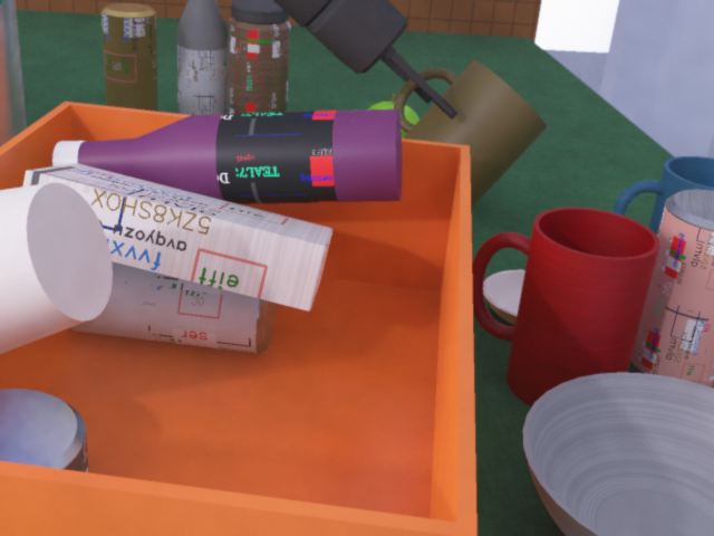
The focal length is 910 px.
the jar seen at (258, 57) vs the mug seen at (571, 297) farther:
The jar.
range to the box seen at (200, 236):
0.509 m.
distance to the spot at pixel (115, 45) minus distance to the spot at pixel (588, 286):
0.377 m.
which nearer the bottle seen at (261, 156) or the spot at pixel (515, 115):
The bottle seen at (261, 156).
deeper object, the spot at pixel (42, 175) vs the spot at pixel (418, 217):
The spot at pixel (418, 217).
the spot at pixel (592, 236) distance to camera:
0.588 m.
the spot at pixel (498, 310) z distance from camera:
0.652 m.
distance between the bottle seen at (261, 156) and the jar seen at (258, 57):
0.378 m.
